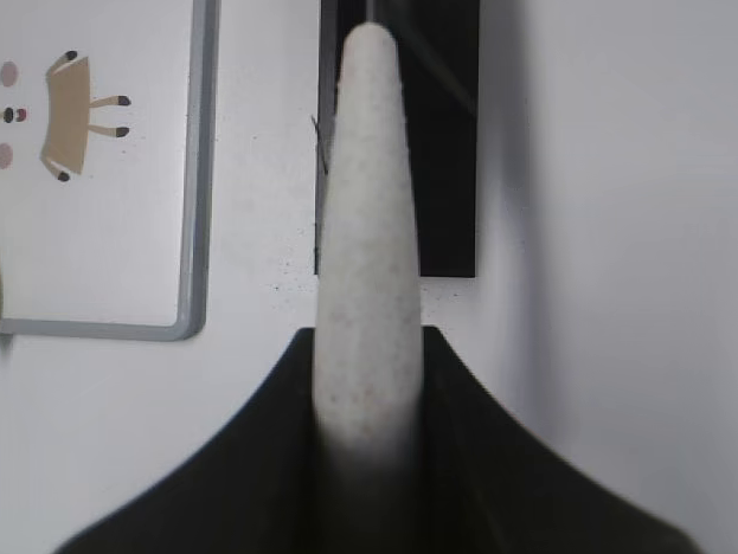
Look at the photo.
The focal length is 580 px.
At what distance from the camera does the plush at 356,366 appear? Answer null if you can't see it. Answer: null
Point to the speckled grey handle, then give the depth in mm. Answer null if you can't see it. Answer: 371,204, 104 mm
